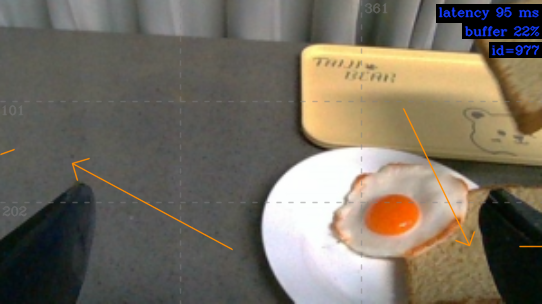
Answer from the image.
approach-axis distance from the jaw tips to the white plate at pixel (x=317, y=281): 0.159 m
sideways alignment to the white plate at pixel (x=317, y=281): right by 0.049 m
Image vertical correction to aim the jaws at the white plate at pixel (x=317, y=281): down
